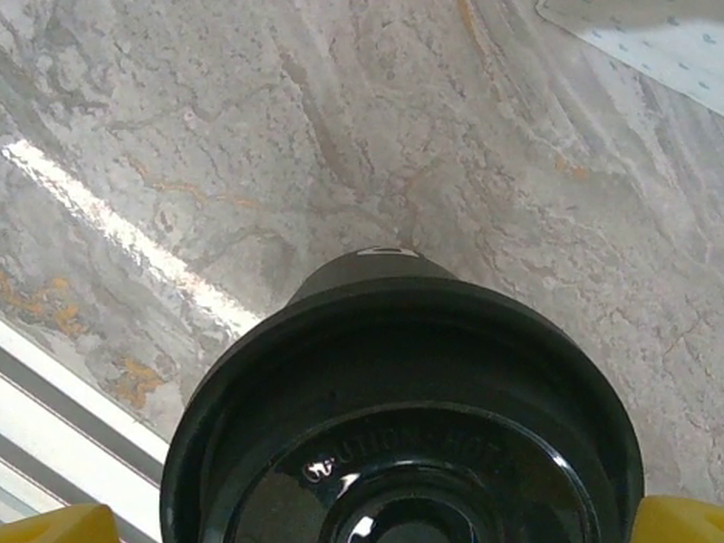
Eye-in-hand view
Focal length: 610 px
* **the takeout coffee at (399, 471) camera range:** 9.4 centimetres
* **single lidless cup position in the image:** Not in the image
